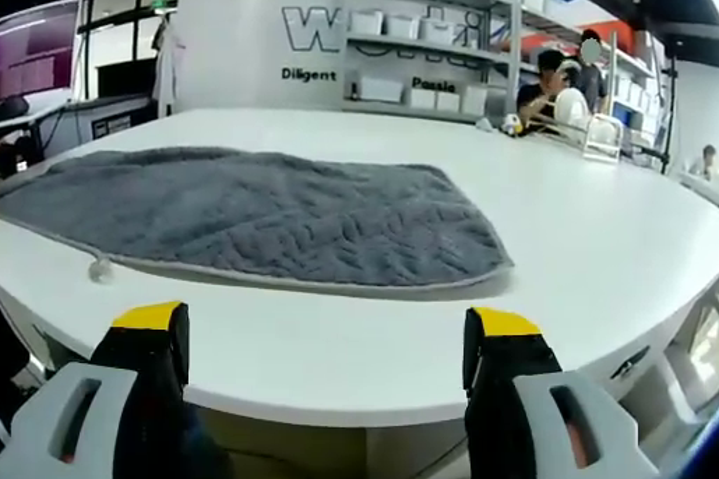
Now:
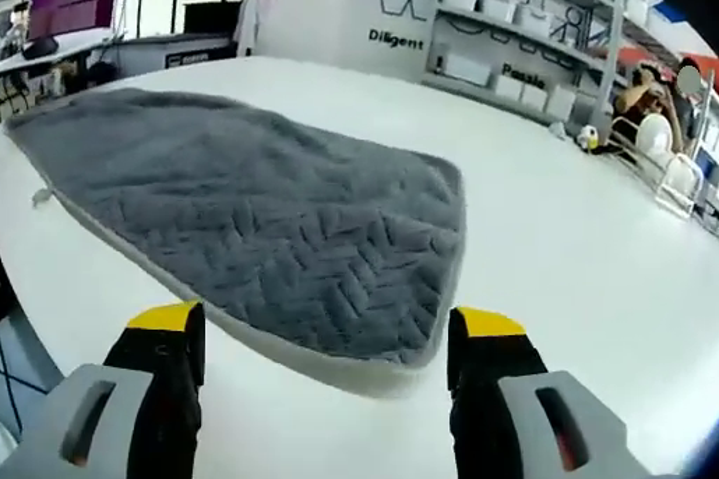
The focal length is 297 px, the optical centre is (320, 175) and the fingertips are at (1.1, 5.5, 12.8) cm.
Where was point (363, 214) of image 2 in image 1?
[418, 205]
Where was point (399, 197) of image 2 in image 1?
[420, 194]
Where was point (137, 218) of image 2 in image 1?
[256, 253]
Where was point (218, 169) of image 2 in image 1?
[279, 203]
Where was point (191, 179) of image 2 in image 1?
[266, 214]
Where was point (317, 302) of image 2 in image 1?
[436, 261]
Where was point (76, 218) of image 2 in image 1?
[174, 275]
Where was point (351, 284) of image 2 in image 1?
[443, 246]
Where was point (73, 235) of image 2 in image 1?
[188, 291]
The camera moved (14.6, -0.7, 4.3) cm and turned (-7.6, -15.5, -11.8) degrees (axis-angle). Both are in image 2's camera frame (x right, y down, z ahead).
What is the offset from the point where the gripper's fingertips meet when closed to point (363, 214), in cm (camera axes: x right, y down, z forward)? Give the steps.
Same point in image 1: (418, 205)
Lens distortion: small
Without the rotation = (418, 205) rotated by (7.6, 15.5, 11.8) degrees = (511, 198)
Disparity in x = 511 − 363 = 148 px
Pixels from centre = 511 − 320 = 191 px
Depth = (focal length × move right − pixels from centre × move ahead) / disparity = (297 × 14.6 − 191 × 4.3) / 148 = (4336.2 − 821.3) / 148 = 3514.9 / 148 = 23.7 cm
Right of the camera = (x − centre x) × depth / focal length = (363 − 320) × 23.7 / 297 = 3.4 cm
Down from the camera = (y − centre y) × depth / focal length = (214 − 175) × 23.7 / 297 = 3.1 cm
From the fingertips = (right, down, depth) − fingertips = (3.4, 3.1, 23.7) − (1.1, 5.5, 12.8) = (2.3, -2.4, 10.9) cm
If I closed now, would that point be between the fingertips? no
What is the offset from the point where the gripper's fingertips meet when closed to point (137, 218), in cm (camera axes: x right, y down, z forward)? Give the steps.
Same point in image 1: (256, 253)
Lens distortion: too large to triangulate
Depth by eye ≈ 20.3 cm
Right of the camera ≈ -14.6 cm
Down from the camera ≈ 3.5 cm
From the fingertips = (right, down, depth) − fingertips = (-14.6, 3.5, 20.3) − (1.1, 5.5, 12.8) = (-15.7, -2.0, 7.5) cm
If I closed now, would that point be between the fingertips? no
